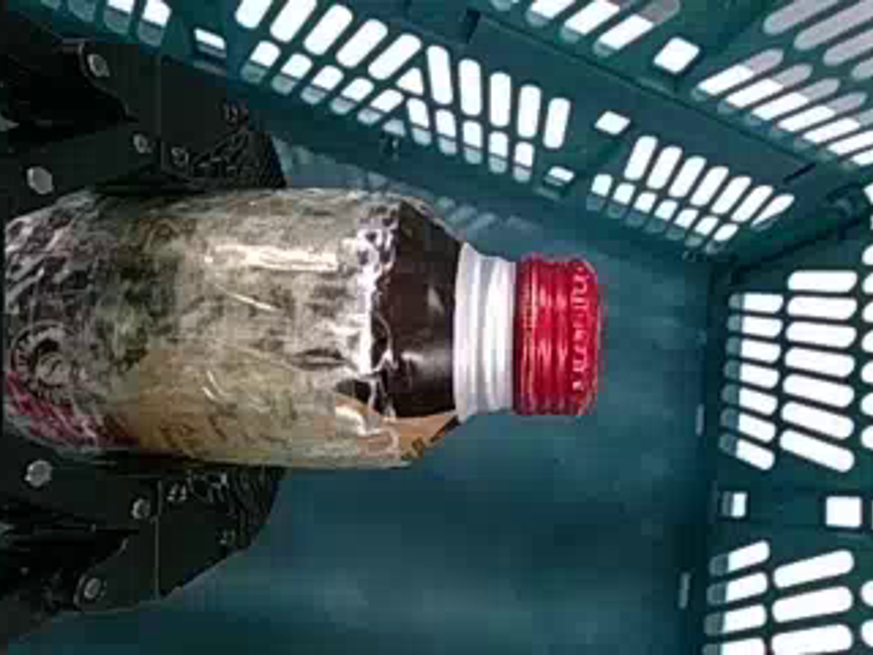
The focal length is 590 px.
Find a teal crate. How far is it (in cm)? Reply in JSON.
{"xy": [797, 159], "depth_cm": 25.6}
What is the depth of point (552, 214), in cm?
33.3
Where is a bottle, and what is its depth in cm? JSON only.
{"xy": [271, 328], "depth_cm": 12.8}
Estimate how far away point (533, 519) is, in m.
0.302
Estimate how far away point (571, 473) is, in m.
0.312
